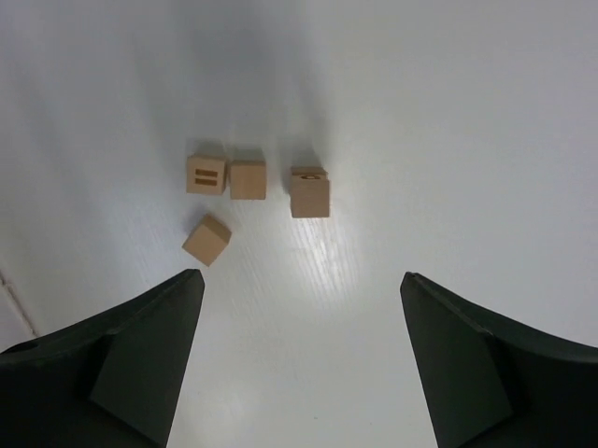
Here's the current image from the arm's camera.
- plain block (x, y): (248, 179)
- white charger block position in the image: not in the image
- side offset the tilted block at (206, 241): 82 mm left
